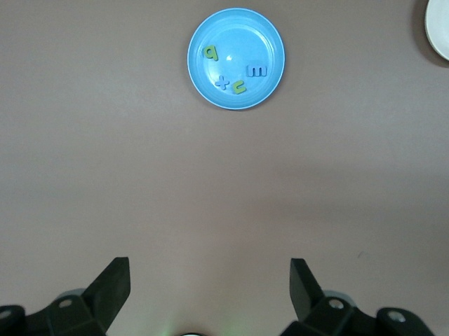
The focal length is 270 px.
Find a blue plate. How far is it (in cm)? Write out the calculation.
Location: (236, 54)
Endpoints: (200, 93), (271, 23)
Size in the image = √((271 − 200)² + (93 − 23)²) = 100 px
Physical size ≈ 19.9 cm
Distance from the camera = focal length × physical size ÷ size in the image = 270 × 19.9 ÷ 100 = 53.7 cm
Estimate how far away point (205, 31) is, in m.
0.555
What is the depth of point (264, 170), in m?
0.616
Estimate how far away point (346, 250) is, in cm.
64.3
